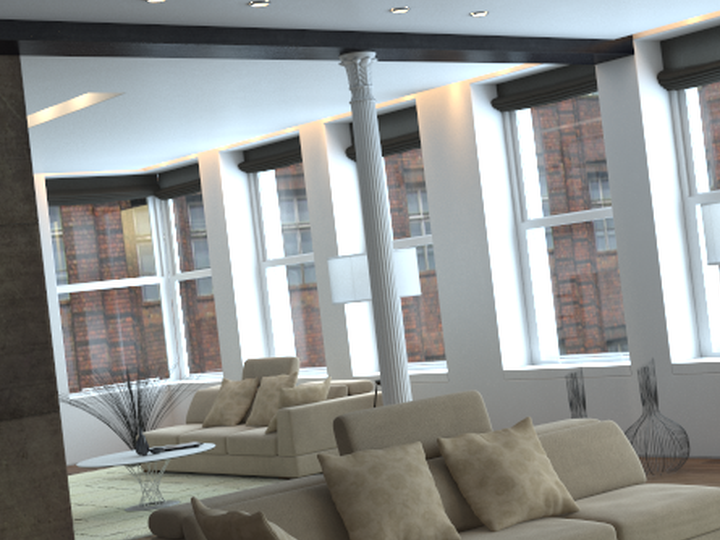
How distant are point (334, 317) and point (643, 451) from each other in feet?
12.6

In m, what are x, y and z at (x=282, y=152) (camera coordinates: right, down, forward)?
(-0.75, -1.15, 14.23)

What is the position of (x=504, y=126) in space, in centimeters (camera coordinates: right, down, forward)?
(118, -118, 1171)

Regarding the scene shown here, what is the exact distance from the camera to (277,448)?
1154cm

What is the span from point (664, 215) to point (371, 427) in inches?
185

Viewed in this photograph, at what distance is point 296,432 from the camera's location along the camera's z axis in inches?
447

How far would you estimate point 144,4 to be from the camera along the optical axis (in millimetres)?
7276

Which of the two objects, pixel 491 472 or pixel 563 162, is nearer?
pixel 491 472

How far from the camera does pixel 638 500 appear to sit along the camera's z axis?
624 centimetres

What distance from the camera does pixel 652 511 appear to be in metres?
6.04

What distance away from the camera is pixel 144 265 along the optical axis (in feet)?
53.1

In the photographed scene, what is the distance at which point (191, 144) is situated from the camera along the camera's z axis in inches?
541

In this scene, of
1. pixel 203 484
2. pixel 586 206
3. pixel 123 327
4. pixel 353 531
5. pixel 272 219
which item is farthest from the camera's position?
pixel 123 327

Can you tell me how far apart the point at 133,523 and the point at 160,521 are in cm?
471

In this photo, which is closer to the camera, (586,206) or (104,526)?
(104,526)

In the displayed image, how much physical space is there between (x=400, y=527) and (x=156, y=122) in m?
6.77

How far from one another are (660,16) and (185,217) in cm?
789

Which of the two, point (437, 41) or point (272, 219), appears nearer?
point (437, 41)

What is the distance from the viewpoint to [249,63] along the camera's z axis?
9.43m

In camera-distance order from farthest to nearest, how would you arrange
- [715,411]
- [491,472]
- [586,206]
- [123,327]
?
[123,327] → [586,206] → [715,411] → [491,472]

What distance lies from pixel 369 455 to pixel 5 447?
8.30ft

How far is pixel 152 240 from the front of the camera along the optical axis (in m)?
16.3

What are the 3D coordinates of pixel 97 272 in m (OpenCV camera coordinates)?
(-2.82, 0.02, 15.85)
